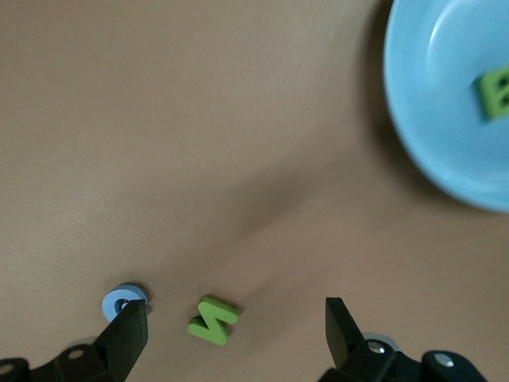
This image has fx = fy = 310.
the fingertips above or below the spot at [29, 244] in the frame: below
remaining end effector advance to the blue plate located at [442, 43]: 54 millimeters
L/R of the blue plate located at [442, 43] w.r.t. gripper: right
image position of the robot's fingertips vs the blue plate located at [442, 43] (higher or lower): lower
